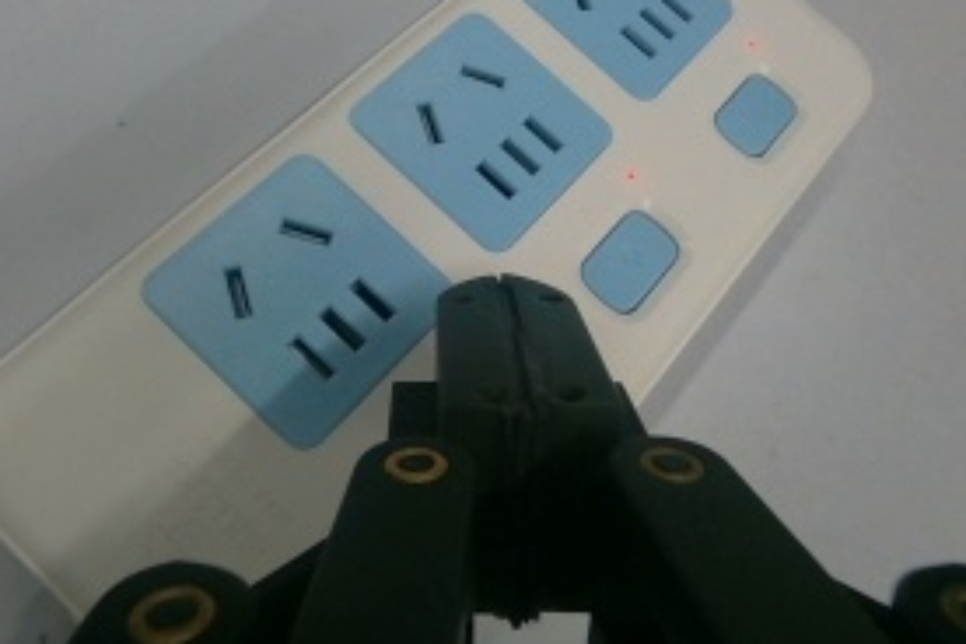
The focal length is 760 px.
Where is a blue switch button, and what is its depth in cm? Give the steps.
Location: (635, 253)
Endpoints: (605, 238), (652, 285)
Apparent span = √((652 − 605)² + (285 − 238)²) = 66 px
Actual span ≈ 1.1 cm
Depth = focal length × actual span ÷ apparent span = 760 × 1.1 ÷ 66 = 12.7 cm
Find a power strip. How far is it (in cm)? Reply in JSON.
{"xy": [579, 141], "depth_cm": 13.0}
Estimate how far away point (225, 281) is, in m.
0.110
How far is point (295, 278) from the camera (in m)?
0.112
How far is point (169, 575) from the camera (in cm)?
6.0
